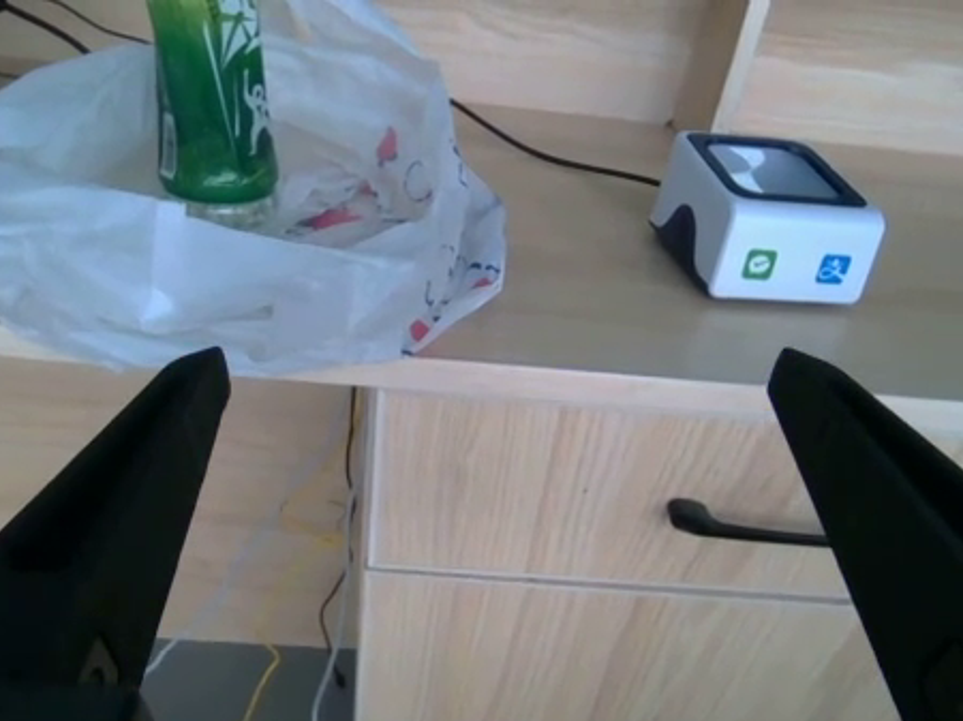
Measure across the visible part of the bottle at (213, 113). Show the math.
Actual size ≈ 5.7 cm
Opposite edges: (162, 117), (266, 110)
Size in the image = √((266 - 162)² + (117 - 110)²) = 104 px
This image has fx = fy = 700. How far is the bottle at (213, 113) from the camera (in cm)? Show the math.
Depth = focal length × actual size / size in the image = 700 × 5.7 / 104 = 38.4 cm
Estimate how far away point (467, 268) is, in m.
0.315
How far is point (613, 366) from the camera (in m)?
0.320
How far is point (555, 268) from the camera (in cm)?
40.2
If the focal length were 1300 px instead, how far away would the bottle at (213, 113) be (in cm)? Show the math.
Depth = focal length × actual size / size in the image = 1300 × 5.7 / 104 = 71.2 cm
